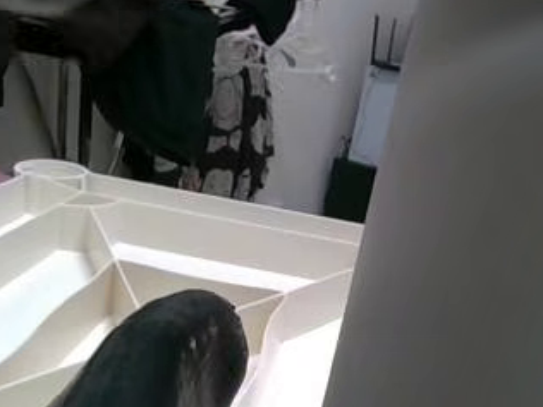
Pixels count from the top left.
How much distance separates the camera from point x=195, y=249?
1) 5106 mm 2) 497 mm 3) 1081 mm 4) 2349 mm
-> 2
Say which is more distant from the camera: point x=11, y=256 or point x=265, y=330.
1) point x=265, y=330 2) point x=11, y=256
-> 2
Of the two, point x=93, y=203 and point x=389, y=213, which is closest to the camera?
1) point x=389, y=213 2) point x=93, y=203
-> 1
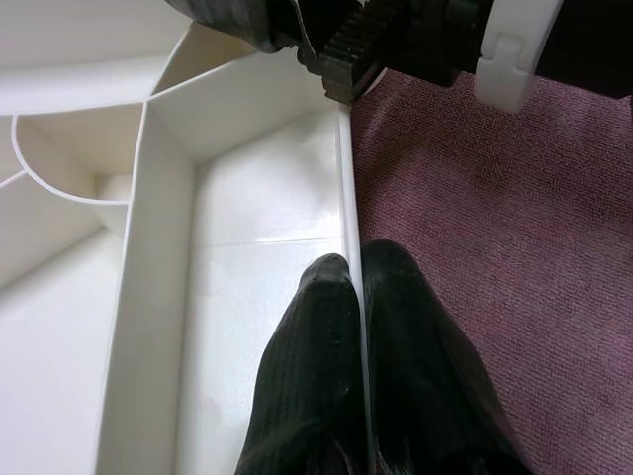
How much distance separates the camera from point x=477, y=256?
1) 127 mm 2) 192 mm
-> 1
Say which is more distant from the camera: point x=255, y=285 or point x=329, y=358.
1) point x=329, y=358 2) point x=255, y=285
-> 2
